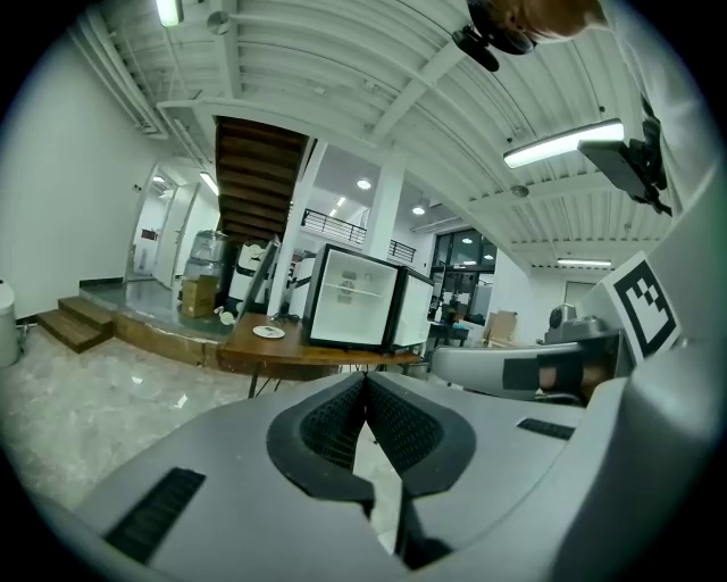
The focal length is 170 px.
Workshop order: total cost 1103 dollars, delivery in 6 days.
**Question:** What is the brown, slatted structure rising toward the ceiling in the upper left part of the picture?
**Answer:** A staircase

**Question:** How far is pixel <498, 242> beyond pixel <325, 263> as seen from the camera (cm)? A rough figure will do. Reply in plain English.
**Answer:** The distance from the camera to pixel <498, 242> exceeds that to pixel <325, 263> by 262 centimeters.

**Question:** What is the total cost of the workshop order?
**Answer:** 1103 dollars

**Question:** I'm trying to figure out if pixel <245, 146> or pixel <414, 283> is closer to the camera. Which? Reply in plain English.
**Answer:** In the comparison between pixel <245, 146> and pixel <414, 283>, the closer to the camera is pixel <414, 283>.

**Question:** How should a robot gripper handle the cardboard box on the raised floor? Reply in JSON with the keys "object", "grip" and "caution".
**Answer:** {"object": "cardboard box", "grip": "hold opposite sides with gentle, even pressure", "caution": "avoid crushing the sides and support the bottom if it is heavy"}

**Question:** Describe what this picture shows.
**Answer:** A wide-angle view past a gripper's dark fingers shows a bright indoor space with an open mini fridge on a wooden table, a raised floor area with steps, and a white beamed ceiling.

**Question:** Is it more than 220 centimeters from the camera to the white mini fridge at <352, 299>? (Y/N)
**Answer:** N

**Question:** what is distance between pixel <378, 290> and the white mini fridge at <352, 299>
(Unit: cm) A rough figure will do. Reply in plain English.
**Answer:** The 3D distance between pixel <378, 290> and the white mini fridge at <352, 299> comes to 19 centimeters.

